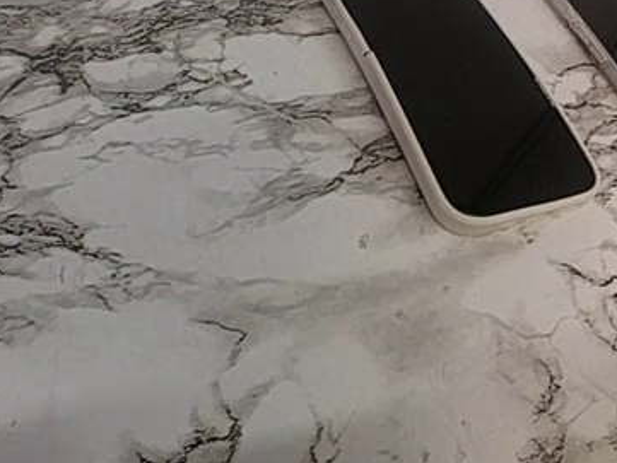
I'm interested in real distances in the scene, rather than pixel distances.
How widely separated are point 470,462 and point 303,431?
0.05m

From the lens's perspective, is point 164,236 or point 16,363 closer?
point 16,363

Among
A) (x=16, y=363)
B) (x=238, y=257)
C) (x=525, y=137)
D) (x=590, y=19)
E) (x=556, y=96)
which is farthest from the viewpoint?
(x=590, y=19)

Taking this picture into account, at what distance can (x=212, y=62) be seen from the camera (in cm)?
22.6

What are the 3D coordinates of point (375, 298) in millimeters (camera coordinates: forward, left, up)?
(181, -21, -21)

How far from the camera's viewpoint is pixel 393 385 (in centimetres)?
16.7

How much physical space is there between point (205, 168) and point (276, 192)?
0.03m

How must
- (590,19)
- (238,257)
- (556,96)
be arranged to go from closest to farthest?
(238,257), (556,96), (590,19)

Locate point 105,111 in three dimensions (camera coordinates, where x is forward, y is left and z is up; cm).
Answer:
(20.7, 7.7, 4.5)

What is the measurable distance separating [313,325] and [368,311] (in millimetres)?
18

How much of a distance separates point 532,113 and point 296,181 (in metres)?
0.10

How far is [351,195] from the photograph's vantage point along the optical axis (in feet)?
0.66

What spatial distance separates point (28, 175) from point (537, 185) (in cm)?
18.4

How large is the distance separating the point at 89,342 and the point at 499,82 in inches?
7.21

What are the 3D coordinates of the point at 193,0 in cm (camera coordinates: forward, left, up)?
(24.7, 5.3, 10.5)

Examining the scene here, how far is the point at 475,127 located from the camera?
0.21 m

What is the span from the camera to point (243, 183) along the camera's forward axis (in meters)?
0.20

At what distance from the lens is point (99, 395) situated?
6.07 inches

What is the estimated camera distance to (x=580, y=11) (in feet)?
0.88

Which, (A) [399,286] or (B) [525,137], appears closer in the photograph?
(A) [399,286]

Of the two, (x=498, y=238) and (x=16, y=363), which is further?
(x=498, y=238)

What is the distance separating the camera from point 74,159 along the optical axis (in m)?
0.20

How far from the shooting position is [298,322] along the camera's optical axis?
0.17 metres
